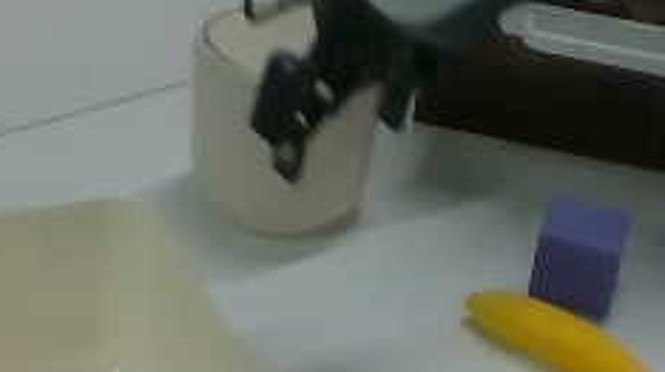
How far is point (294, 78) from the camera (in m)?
1.014
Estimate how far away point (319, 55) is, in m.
1.032
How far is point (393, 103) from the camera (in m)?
1.134
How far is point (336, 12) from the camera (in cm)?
100.7
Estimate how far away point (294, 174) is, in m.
1.087
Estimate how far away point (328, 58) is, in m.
1.028
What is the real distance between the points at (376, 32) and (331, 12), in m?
0.029
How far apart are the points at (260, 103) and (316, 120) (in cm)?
3.9
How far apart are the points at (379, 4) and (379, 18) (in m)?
0.158
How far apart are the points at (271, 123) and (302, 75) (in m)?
0.050
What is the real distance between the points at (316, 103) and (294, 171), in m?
0.054
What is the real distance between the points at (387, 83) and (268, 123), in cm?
11.5
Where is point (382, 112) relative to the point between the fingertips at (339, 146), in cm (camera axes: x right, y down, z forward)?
2.9, -2.3, 2.3
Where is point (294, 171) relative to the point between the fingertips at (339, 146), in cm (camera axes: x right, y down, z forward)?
-2.9, 1.7, -3.8
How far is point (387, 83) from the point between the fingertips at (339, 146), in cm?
5.2
